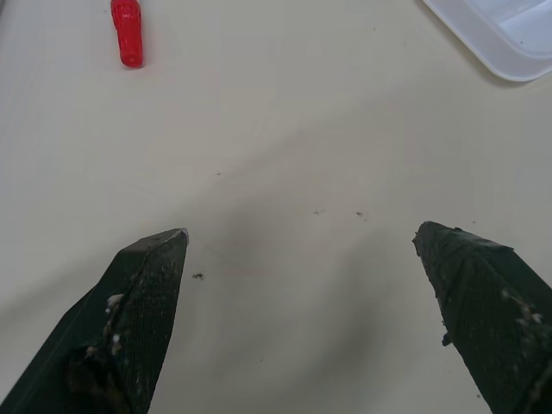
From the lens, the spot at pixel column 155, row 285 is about 8cm away.
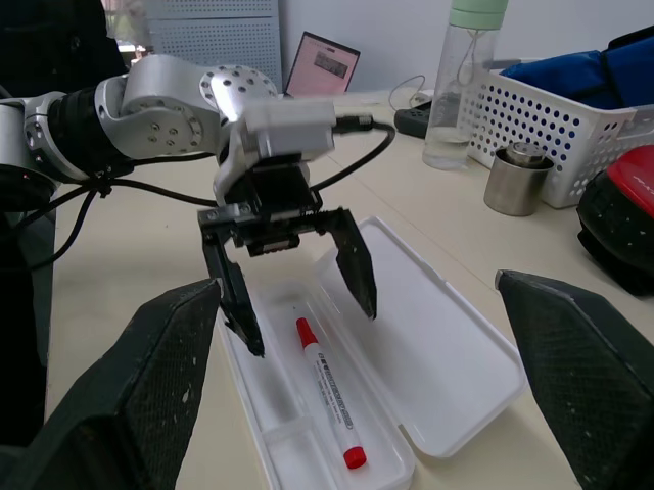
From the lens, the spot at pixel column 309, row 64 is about 116cm away.
